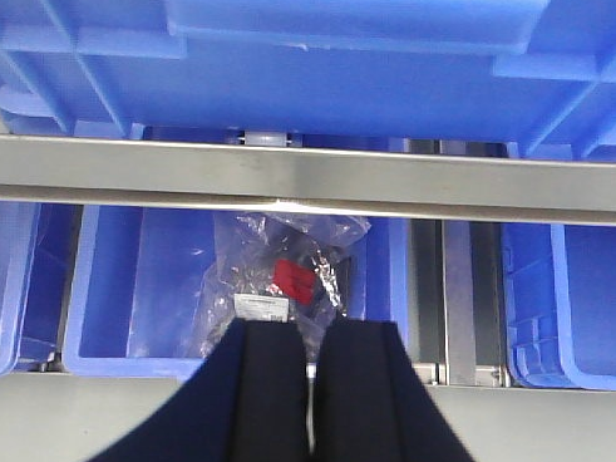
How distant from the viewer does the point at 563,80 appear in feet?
0.80

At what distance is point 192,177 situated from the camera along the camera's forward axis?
32.4cm

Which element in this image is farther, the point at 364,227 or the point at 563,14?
the point at 364,227

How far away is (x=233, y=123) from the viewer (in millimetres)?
304

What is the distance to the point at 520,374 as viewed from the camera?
2.646 ft

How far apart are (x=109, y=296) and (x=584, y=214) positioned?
1.834 feet

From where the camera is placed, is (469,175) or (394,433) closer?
(394,433)

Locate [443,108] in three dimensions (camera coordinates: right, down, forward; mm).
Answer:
(59, -54, 272)

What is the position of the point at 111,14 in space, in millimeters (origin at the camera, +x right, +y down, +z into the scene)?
(-69, -76, 218)

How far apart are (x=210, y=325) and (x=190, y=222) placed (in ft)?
0.52

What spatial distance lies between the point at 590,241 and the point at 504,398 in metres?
0.26

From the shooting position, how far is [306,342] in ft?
2.61

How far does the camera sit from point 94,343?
0.69 meters

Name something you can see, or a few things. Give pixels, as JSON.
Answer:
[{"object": "clear plastic bag", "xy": [284, 273]}]

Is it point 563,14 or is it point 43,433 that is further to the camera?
point 43,433

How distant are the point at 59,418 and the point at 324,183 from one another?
781 mm

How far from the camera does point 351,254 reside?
811 mm

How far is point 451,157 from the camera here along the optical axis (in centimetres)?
29.9
